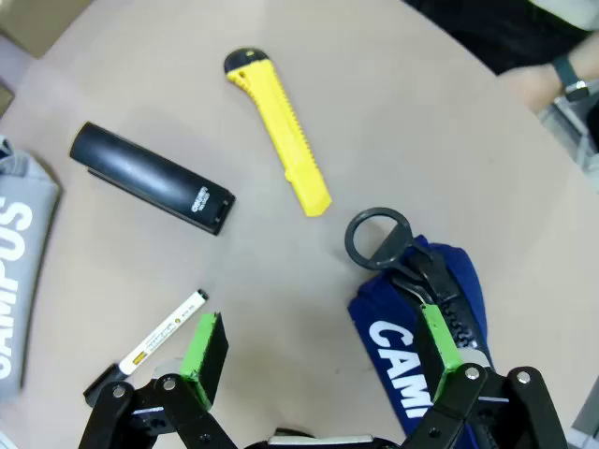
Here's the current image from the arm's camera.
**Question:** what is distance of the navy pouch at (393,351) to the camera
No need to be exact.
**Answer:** Approximately 0.23 meters.

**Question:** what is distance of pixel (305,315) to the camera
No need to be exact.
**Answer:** Approximately 0.25 meters.

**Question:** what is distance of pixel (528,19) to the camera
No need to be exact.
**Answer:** Approximately 0.30 meters.

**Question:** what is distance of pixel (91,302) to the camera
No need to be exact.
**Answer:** Approximately 0.23 meters.

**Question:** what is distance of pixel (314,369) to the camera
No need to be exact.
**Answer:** Approximately 0.24 meters.

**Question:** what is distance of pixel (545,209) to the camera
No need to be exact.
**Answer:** Approximately 0.28 meters.

